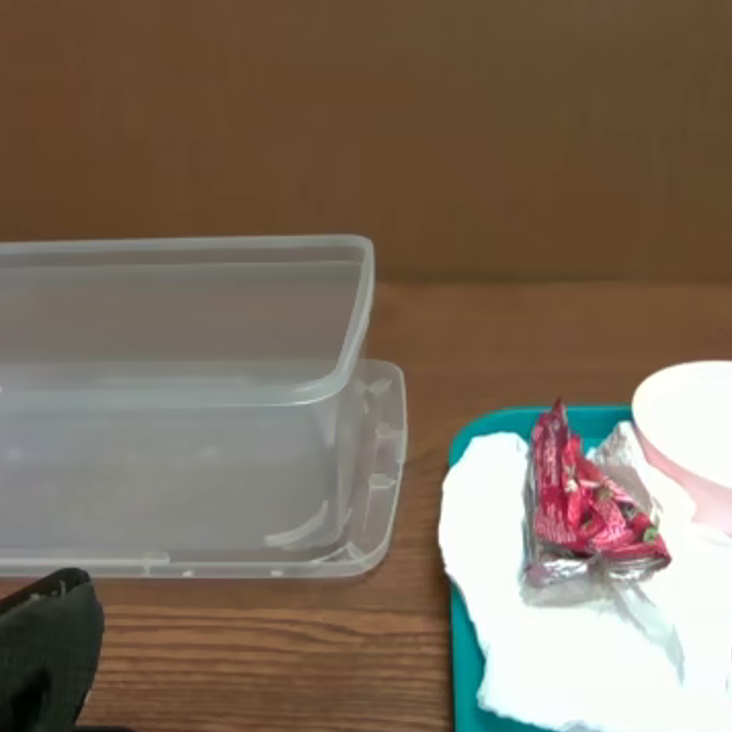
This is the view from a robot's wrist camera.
[INFO] sideways alignment to the red snack wrapper (centimeters; use signs: + is right): 7.7
[INFO] sideways alignment to the white napkin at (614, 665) (centimeters; count right as positive): 7.4
[INFO] fingers-to-white napkin vertical offset, tool frame (centimeters; count down as positive): 14.2
